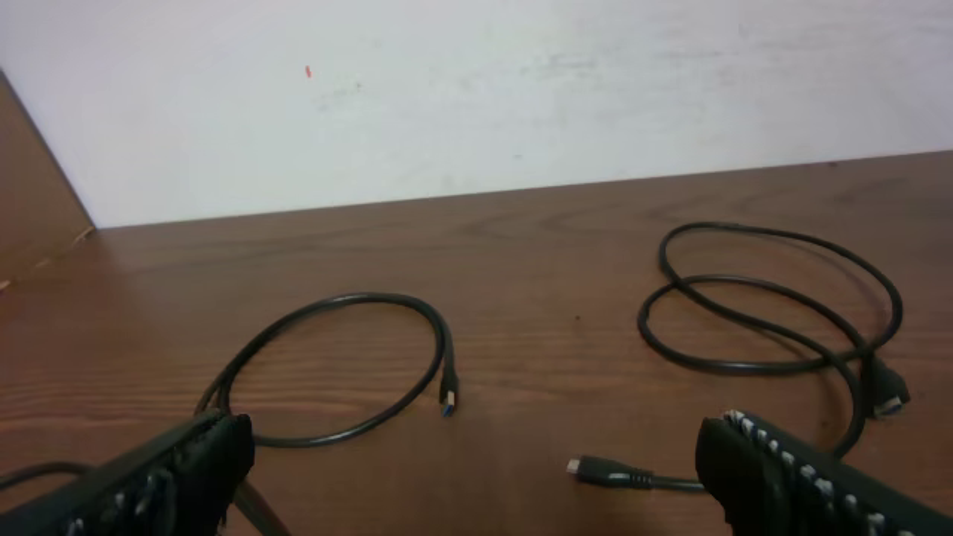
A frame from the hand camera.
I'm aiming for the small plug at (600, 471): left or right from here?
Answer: right
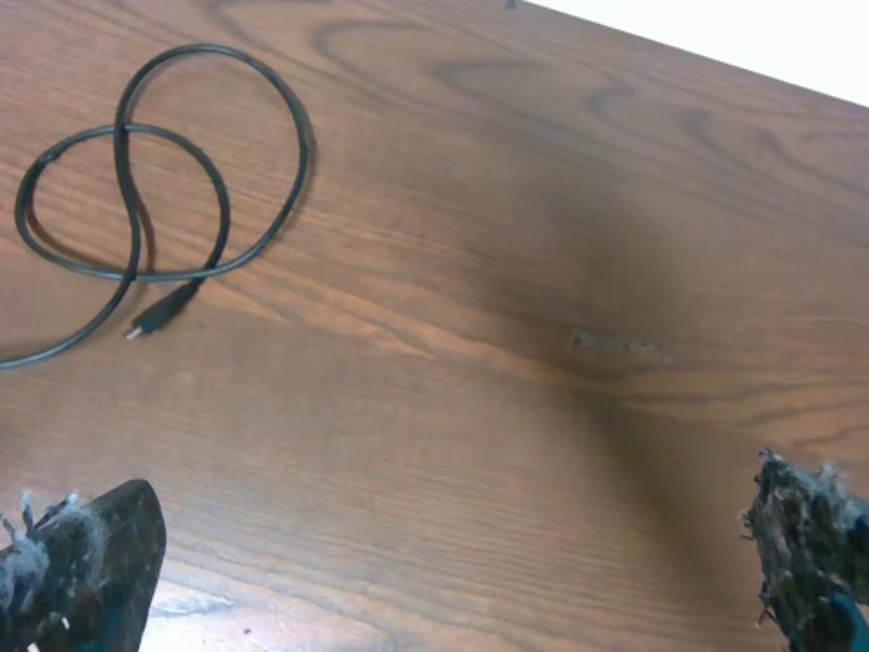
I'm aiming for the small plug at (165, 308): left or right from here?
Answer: left
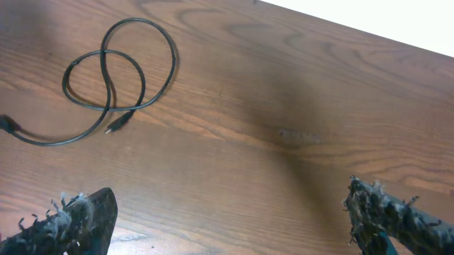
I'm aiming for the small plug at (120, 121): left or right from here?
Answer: left
